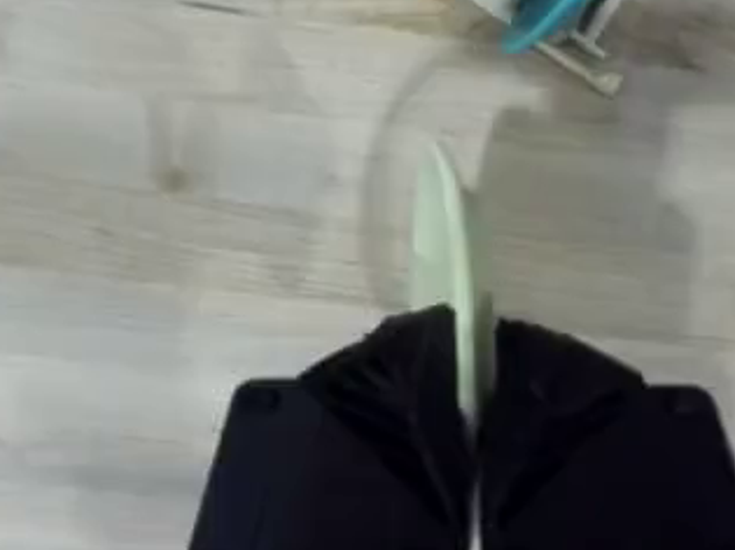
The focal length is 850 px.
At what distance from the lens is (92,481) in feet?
1.526

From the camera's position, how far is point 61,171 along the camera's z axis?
0.436 meters

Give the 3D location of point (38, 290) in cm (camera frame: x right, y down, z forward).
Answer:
(-16.3, 0.8, 44.9)

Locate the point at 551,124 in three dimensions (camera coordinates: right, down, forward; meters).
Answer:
(0.090, -0.073, 0.408)

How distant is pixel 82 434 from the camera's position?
0.461 metres

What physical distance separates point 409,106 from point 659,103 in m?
0.121

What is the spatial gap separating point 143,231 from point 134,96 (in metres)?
0.066

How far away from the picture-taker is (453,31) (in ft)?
1.329

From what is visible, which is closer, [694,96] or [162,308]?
[694,96]

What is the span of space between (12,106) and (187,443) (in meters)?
0.187

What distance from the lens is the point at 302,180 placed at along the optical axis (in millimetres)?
425

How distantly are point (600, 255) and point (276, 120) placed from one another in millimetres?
173

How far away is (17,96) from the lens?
431 millimetres

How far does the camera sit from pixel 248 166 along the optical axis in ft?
1.400

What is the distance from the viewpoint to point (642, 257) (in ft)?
1.360

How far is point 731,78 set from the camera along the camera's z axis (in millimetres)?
395

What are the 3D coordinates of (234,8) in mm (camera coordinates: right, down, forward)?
(-62, -127, 414)

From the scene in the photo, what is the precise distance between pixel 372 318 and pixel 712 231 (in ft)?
0.578

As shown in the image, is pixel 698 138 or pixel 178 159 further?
pixel 178 159

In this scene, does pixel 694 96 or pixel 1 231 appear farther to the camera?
pixel 1 231

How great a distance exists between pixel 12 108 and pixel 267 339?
0.164m
